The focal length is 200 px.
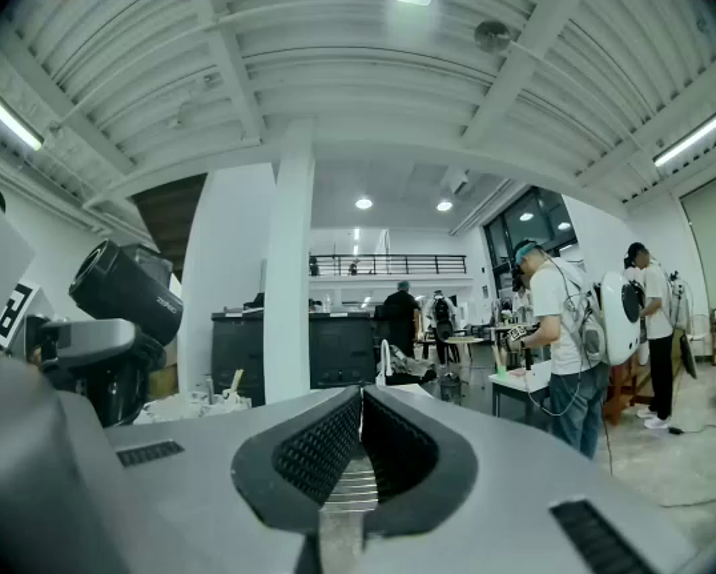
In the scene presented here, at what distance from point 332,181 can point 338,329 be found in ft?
15.429

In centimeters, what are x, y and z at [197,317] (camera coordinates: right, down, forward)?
(-129.0, 24.9, 137.0)

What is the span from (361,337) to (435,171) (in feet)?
16.938

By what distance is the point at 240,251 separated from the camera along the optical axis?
2.089 m

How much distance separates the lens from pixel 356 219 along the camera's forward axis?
6.538 meters

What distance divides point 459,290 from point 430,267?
1.436m

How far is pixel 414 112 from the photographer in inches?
51.87

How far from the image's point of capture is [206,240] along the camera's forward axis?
1493mm

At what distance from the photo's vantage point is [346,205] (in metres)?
5.914

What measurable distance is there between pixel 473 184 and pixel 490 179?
535 millimetres

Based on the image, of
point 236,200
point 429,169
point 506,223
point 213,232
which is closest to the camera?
point 213,232

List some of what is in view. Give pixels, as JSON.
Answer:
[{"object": "dryer", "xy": [125, 289]}]

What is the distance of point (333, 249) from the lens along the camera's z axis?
706.9 centimetres

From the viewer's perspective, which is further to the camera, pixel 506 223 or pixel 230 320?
pixel 506 223

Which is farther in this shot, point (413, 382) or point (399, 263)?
point (399, 263)

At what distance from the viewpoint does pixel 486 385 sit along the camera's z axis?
2.218m

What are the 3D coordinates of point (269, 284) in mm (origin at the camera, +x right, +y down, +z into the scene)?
(-508, -14, 1101)

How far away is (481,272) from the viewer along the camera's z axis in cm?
638.2
